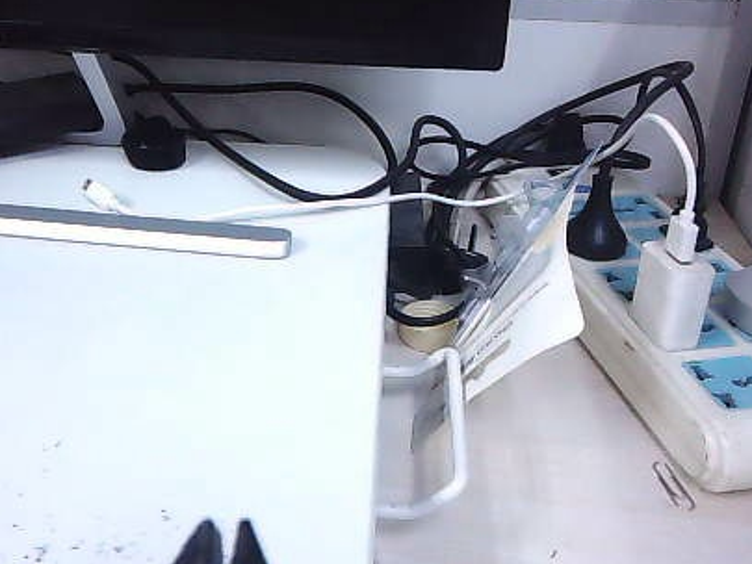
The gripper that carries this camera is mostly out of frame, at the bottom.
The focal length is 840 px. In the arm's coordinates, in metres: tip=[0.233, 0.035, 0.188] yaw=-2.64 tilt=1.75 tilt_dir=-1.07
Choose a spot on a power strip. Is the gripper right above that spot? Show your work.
Power strip: at (715, 371)
Going straight down, the gripper lands: below the picture
Gap right in the picture ≈ 0.182 m
Gap up in the picture ≈ 0.245 m
Picture right, in the arm's axes = (cos(yaw), sin(yaw)) = (cos(-2.64), sin(-2.64)) = (-0.877, -0.481)
Picture up, in the arm's axes = (-sin(yaw), cos(yaw)) = (0.481, -0.877)
Move = gap right · picture right + gap up · picture up = 0.182 · (-0.877, -0.481) + 0.245 · (0.481, -0.877) = (-0.042, -0.302) m
Goal = tip + move = (0.233, 0.035) + (-0.042, -0.302) = (0.191, -0.267) m
Length of the move = √((-0.042)² + (-0.302)²) = 0.305 m
Lined up (within 0.02 m)? 0.305 ≥ 0.02, so no
